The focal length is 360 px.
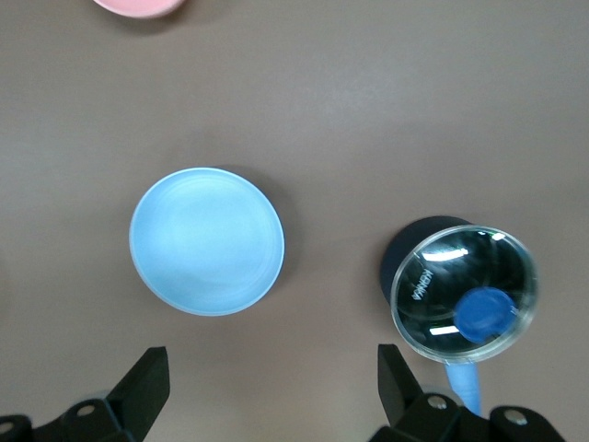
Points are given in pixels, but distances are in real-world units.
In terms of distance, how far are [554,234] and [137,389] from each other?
0.537m

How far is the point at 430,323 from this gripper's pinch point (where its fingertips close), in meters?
0.291

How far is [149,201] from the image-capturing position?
0.448 metres

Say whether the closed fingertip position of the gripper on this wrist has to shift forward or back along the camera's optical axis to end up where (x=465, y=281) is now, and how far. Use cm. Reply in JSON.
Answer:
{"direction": "forward", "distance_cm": 22.3}

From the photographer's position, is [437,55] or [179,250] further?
[179,250]

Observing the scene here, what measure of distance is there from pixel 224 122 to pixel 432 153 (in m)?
0.266

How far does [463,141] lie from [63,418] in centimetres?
47.2

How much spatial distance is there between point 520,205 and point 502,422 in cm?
45.0

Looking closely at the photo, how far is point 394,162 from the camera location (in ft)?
1.493

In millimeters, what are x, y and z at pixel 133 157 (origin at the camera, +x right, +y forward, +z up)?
(-209, 455, 84)

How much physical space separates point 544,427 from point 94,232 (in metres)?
0.513

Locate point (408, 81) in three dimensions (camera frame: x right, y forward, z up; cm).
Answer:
(13.6, 43.3, 17.2)

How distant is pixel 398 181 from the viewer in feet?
1.512

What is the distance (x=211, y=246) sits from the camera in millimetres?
475

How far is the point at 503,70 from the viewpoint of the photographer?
0.430 metres

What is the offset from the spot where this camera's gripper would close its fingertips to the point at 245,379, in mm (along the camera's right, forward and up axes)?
(-65, 359, -172)

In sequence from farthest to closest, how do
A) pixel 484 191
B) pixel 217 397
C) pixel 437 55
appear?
pixel 217 397 → pixel 484 191 → pixel 437 55

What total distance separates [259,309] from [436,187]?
0.291m

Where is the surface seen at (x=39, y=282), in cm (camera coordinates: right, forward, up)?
(-35.9, 49.1, -8.3)

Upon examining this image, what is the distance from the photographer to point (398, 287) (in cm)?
39.3

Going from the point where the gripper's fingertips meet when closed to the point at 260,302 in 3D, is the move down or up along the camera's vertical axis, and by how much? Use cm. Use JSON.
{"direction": "down", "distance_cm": 5.2}

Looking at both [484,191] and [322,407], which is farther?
[322,407]

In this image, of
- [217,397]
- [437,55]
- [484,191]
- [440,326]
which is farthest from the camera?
[217,397]

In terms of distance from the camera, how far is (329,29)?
42.0cm

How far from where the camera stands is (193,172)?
1.443 ft

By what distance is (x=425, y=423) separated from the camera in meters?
0.095

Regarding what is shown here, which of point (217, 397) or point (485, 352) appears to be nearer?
point (485, 352)
